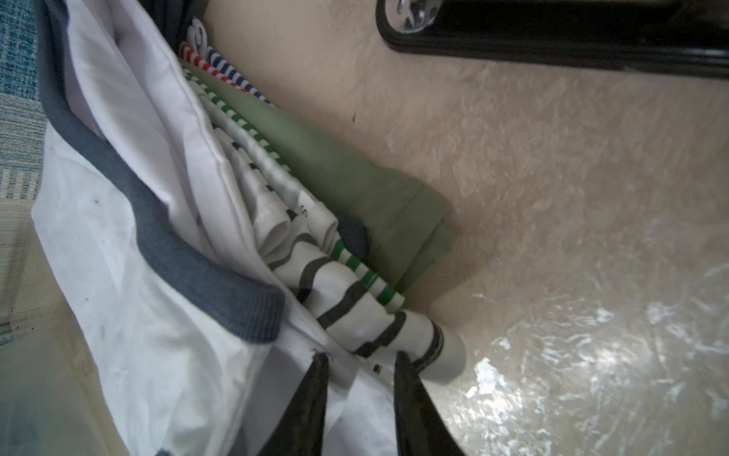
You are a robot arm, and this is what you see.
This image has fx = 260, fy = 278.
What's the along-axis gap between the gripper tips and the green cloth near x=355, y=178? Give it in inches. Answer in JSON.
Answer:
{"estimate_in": 2.3}
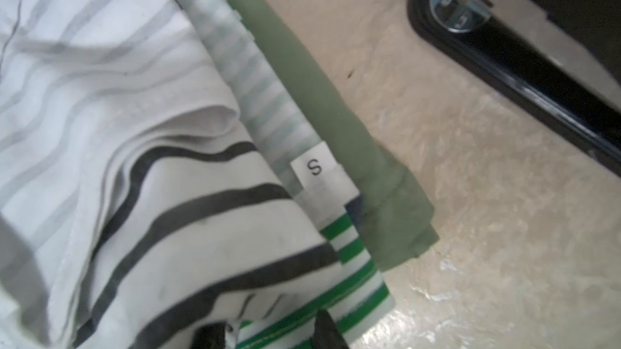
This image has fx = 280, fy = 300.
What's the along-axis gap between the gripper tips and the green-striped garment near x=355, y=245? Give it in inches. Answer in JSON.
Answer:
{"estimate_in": 0.9}
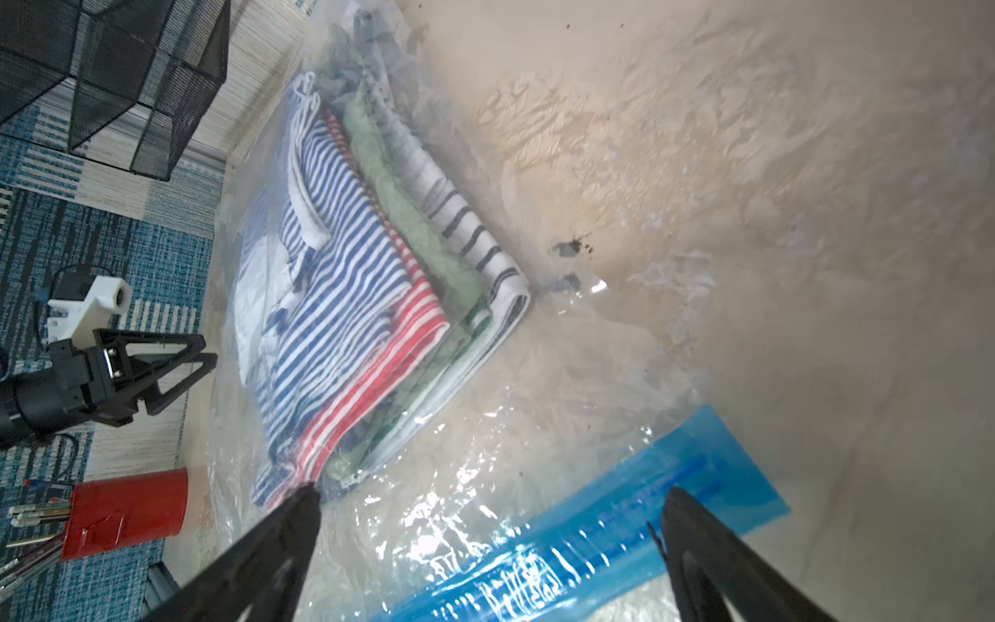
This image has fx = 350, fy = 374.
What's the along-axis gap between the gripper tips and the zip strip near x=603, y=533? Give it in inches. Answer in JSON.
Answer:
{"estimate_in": 0.7}
